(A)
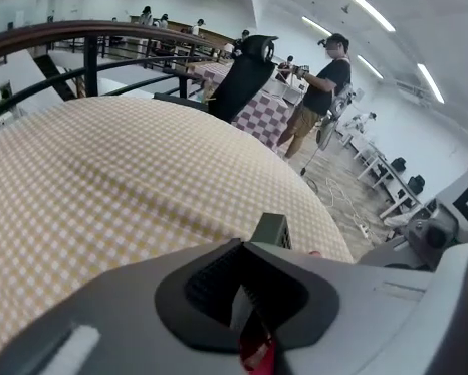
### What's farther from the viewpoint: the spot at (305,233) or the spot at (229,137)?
the spot at (229,137)

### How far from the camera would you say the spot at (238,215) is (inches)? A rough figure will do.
about 11 inches

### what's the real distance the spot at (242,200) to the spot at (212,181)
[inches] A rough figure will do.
about 3 inches

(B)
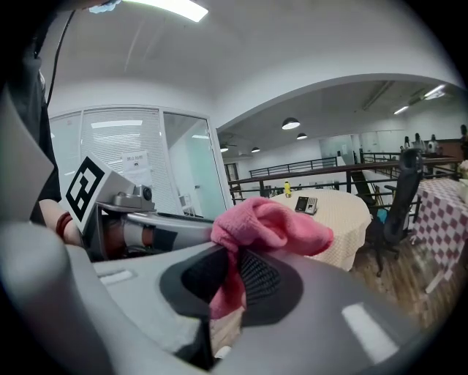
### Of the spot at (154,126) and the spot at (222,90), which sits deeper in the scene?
the spot at (222,90)

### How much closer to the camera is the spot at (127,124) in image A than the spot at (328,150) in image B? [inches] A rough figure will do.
215 inches

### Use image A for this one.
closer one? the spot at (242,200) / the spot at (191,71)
the spot at (242,200)

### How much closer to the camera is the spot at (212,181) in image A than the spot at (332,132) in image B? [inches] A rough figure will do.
186 inches

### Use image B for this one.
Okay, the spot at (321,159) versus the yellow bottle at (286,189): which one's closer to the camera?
the yellow bottle at (286,189)

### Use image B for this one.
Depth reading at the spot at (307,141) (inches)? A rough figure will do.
about 238 inches

